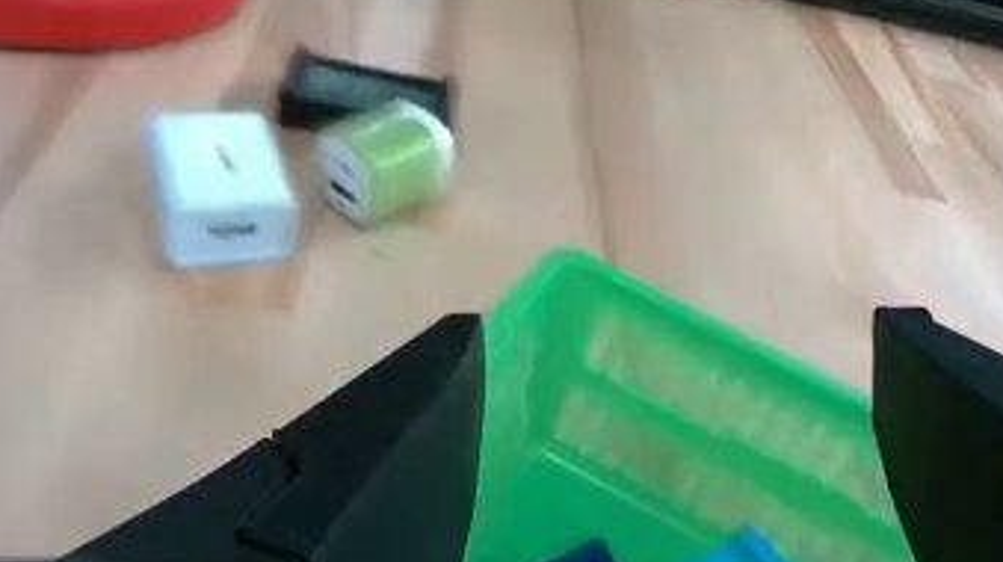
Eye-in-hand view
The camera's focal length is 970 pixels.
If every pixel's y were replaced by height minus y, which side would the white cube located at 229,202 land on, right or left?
Left.
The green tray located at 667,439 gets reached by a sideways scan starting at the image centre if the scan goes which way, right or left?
Right.
